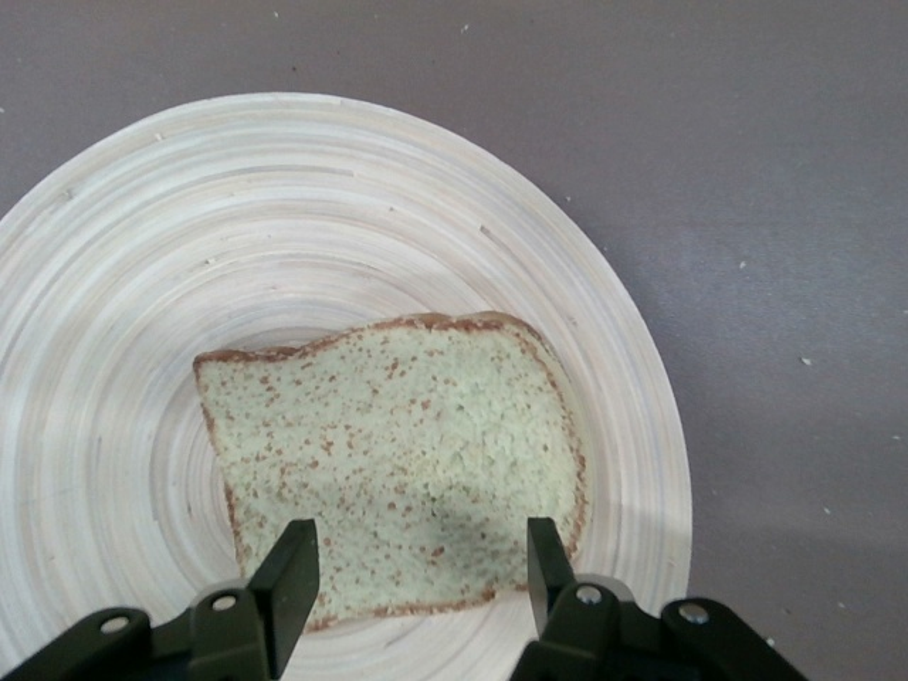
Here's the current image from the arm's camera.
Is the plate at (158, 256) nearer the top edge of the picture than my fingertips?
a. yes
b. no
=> a
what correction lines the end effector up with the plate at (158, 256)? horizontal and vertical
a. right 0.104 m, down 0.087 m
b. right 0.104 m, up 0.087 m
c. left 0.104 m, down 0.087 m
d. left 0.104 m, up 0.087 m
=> d
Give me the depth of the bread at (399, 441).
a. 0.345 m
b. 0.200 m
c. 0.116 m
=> b
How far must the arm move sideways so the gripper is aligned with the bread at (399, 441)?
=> left 0.010 m
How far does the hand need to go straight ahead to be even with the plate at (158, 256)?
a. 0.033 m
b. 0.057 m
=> b
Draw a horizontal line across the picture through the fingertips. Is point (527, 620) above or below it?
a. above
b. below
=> b
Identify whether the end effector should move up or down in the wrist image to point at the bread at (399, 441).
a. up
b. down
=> a
